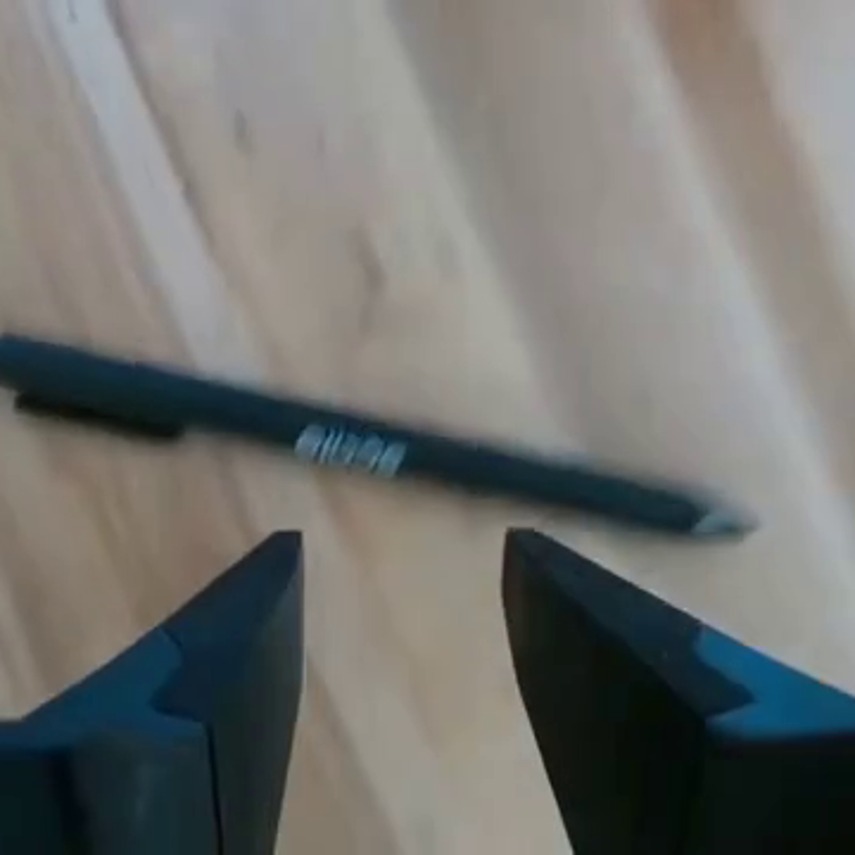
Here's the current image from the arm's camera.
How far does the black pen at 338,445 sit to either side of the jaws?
left 0.011 m
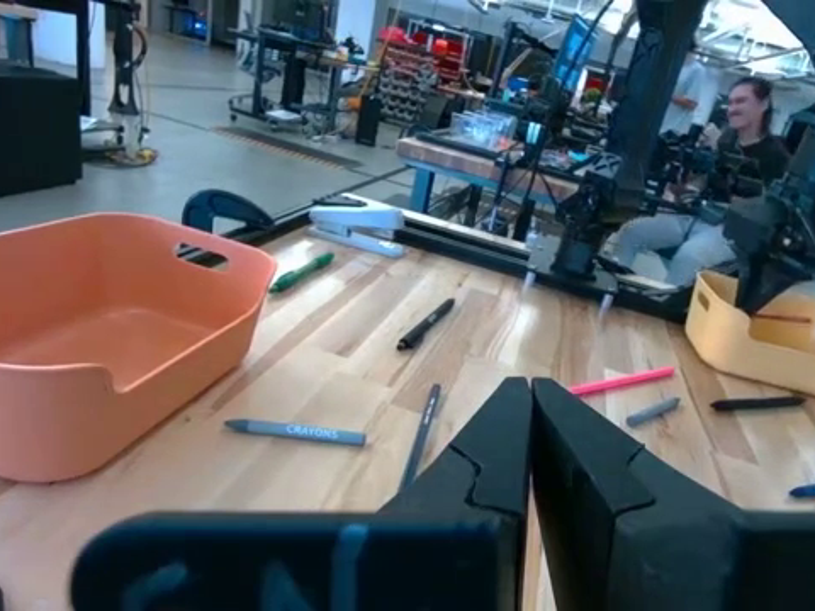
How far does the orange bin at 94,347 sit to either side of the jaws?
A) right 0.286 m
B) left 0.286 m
B) left 0.286 m
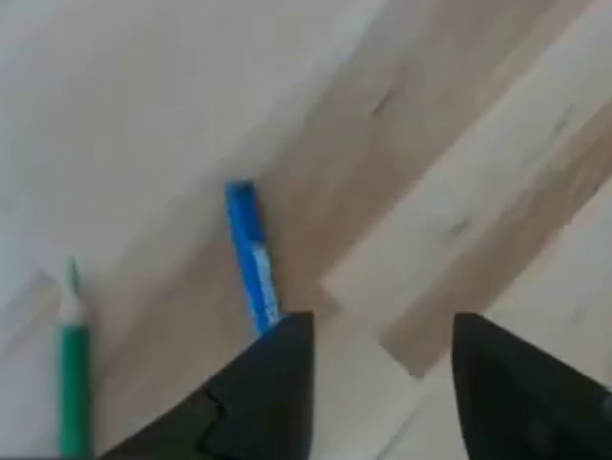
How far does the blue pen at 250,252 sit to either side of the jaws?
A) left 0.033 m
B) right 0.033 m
A) left 0.033 m
